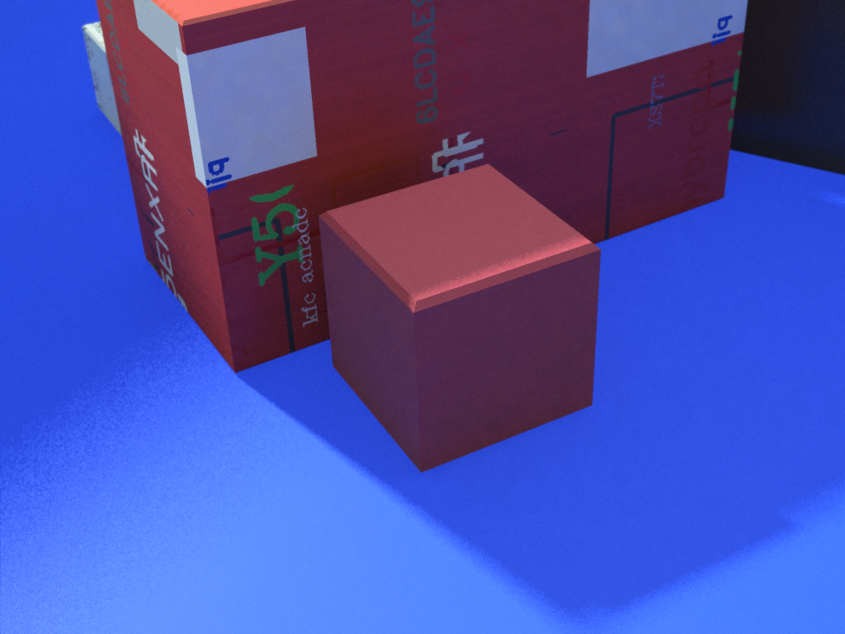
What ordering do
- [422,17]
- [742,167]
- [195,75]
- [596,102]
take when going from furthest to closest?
[742,167], [596,102], [422,17], [195,75]

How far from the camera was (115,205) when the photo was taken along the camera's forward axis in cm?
37.9

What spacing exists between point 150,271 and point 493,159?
0.341 feet

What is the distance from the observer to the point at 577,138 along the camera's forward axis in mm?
327

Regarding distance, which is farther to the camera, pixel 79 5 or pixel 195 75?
pixel 79 5

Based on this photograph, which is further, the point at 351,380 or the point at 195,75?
the point at 351,380

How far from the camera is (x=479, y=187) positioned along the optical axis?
0.29 m

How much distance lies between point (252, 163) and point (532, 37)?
3.05 inches

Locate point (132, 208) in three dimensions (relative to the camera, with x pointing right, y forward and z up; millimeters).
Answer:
(-89, 378, 33)

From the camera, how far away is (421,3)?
0.28 metres

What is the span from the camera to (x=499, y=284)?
0.26 metres

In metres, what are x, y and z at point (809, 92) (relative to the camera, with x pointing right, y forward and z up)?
(0.117, 0.372, 0.068)

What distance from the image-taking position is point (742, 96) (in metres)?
0.38

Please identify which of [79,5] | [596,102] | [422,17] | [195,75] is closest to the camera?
[195,75]

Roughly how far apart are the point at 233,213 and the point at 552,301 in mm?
76

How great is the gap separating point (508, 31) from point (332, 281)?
0.07 m

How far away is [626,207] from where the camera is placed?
349 millimetres

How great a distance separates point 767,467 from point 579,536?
0.156ft

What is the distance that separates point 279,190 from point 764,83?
0.17m

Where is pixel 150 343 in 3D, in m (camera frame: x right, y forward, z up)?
(-0.070, 0.319, -0.007)

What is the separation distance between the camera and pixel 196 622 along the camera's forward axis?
0.789 ft

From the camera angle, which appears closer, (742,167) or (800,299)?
(800,299)

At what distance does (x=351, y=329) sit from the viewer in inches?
11.19
